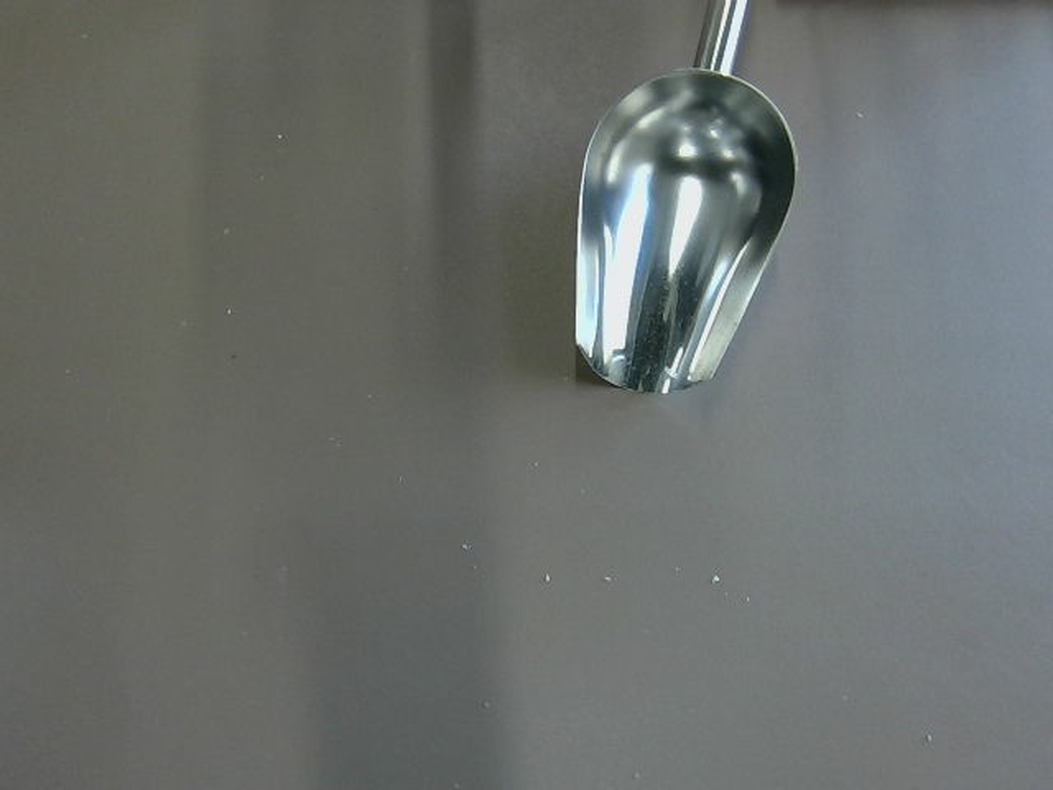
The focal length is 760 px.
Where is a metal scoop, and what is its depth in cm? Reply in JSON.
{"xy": [683, 295], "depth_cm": 36.0}
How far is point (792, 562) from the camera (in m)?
0.365
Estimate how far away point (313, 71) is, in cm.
40.2
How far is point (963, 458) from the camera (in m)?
0.367
